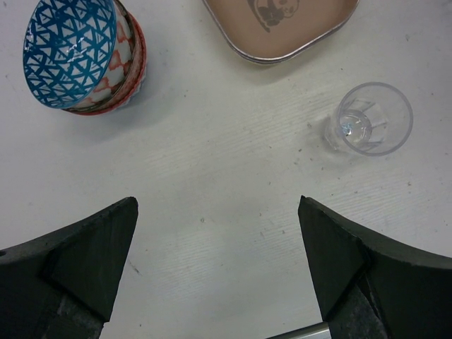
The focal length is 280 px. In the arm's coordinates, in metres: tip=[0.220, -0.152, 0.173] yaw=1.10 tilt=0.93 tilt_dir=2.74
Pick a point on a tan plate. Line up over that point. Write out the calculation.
Tan plate: pixel (267, 31)
Spot straight below the gripper: (233, 205)
Error right in the picture ≈ 0.038 m
Error up in the picture ≈ 0.191 m
Picture right, in the arm's axes = (cos(yaw), sin(yaw)) = (cos(1.10), sin(1.10)) = (0.454, 0.891)
Picture up, in the arm's axes = (-sin(yaw), cos(yaw)) = (-0.891, 0.454)
Move = error right × picture right + error up × picture up = 0.038 × (0.454, 0.891) + 0.191 × (-0.891, 0.454) = (-0.153, 0.121) m
Goal = tip + move = (0.220, -0.152) + (-0.153, 0.121) = (0.067, -0.031) m
Distance to move = √((-0.153)² + 0.121²) = 0.195 m
Lined up before the move (within 0.02 m)? 0.195 ≥ 0.02, so no
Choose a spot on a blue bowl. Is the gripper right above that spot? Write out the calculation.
Blue bowl: pixel (71, 33)
Spot straight below the gripper: (233, 205)
Error right in the picture ≈ -0.164 m
Error up in the picture ≈ 0.175 m
Picture right, in the arm's axes = (cos(yaw), sin(yaw)) = (cos(1.10), sin(1.10)) = (0.454, 0.891)
Picture up, in the arm's axes = (-sin(yaw), cos(yaw)) = (-0.891, 0.454)
Move = error right × picture right + error up × picture up = -0.164 × (0.454, 0.891) + 0.175 × (-0.891, 0.454) = (-0.230, -0.067) m
Goal = tip + move = (0.220, -0.152) + (-0.230, -0.067) = (-0.010, -0.219) m
Distance to move = √((-0.230)² + (-0.067)²) = 0.240 m
Lined up (within 0.02 m)? 0.240 ≥ 0.02, so no
